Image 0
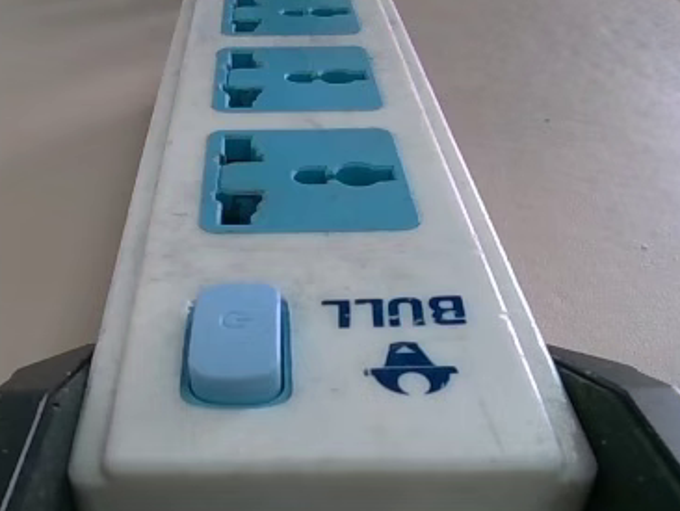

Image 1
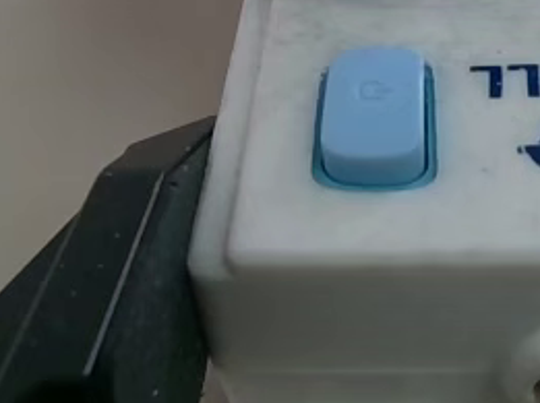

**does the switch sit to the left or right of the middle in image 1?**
right

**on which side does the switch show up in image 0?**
left

